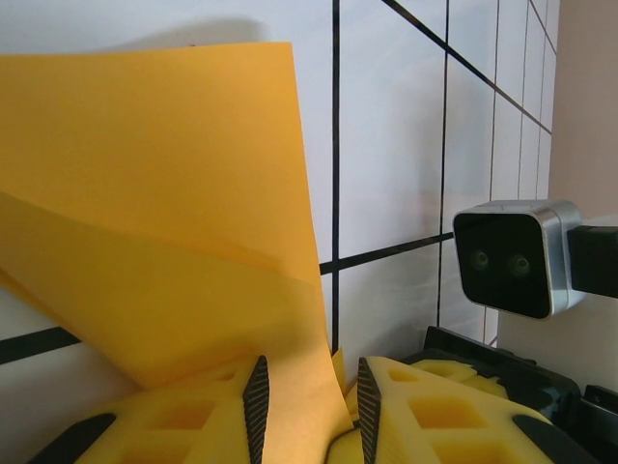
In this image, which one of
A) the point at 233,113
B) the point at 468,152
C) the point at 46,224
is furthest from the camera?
the point at 468,152

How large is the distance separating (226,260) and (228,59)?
0.155 feet

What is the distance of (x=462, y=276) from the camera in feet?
0.554

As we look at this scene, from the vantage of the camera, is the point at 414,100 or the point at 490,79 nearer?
the point at 414,100

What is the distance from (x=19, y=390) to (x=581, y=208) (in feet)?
2.159

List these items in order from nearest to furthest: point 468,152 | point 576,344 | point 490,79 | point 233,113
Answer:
point 233,113 → point 576,344 → point 468,152 → point 490,79

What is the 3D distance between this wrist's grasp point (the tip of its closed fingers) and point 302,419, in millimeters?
27

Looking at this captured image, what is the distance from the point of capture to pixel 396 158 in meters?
0.162

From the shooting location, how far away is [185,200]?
0.082m

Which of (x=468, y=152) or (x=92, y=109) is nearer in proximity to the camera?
(x=92, y=109)

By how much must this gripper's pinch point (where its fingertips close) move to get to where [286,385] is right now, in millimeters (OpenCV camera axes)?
(-7, 8, 13)

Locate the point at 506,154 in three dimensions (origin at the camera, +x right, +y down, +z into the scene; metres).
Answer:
(0.166, -0.066, 0.315)

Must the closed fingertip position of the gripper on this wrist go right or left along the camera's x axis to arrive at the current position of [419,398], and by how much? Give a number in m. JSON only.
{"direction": "right", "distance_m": 0.019}

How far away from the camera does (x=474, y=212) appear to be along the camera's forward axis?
0.155m

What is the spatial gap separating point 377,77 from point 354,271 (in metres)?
0.074

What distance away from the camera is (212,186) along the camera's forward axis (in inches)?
3.42

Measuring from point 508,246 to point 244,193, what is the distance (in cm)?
10.6

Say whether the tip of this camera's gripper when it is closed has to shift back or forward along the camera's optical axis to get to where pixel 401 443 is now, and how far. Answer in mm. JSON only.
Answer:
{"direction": "back", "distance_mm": 37}

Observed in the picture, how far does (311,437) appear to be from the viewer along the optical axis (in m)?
0.115

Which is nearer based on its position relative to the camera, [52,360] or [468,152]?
[52,360]

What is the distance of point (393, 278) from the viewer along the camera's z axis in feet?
0.549

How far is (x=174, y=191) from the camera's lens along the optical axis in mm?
80

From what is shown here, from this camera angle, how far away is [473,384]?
5.31 inches

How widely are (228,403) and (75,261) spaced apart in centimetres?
3.6

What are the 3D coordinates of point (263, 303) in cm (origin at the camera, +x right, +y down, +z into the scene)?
(-1.1, 1.8, 9.9)

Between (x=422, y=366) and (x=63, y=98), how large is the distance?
0.144m

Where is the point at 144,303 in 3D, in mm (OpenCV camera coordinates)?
(-32, 14, 75)
